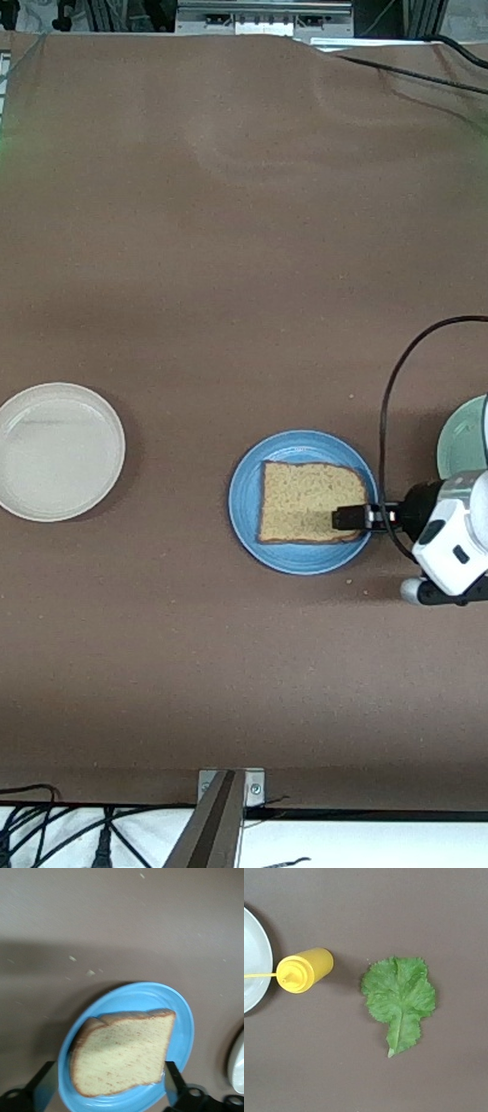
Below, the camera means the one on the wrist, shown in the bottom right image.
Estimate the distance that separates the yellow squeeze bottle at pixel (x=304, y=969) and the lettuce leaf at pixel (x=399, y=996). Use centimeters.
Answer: Around 18.5 centimeters, point to point.
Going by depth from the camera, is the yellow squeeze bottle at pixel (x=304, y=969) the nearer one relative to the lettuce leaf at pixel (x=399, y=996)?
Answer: Yes.
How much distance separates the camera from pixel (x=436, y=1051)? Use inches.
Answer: Looks like 23.9 inches.
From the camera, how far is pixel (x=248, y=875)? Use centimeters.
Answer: Its depth is about 58.7 centimeters.
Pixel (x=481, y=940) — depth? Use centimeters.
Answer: About 56.4 centimeters from the camera.
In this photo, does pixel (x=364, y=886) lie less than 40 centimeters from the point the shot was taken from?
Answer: No.
